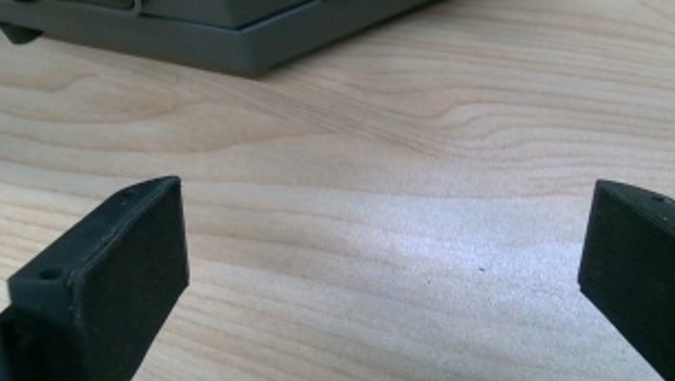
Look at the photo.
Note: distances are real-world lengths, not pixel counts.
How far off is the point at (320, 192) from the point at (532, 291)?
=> approx. 0.069 meters
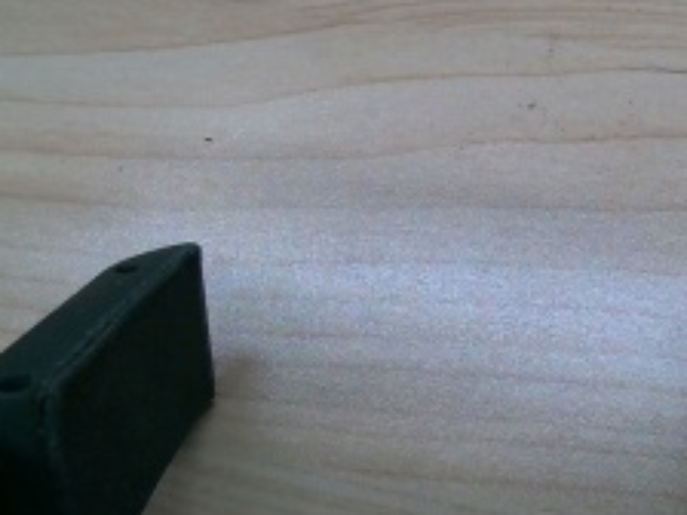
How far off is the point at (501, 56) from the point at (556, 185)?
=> approx. 0.039 meters
